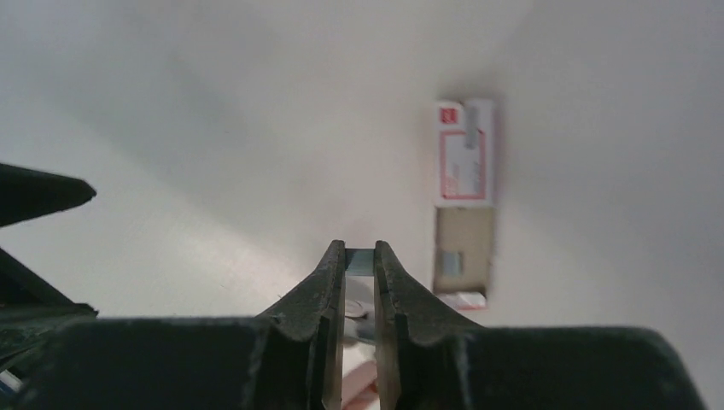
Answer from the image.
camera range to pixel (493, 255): 10 in
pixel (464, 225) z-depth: 10 in
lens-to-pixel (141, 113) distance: 11 in
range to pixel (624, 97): 9 in
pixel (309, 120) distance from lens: 10 in
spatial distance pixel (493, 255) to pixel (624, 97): 5 in
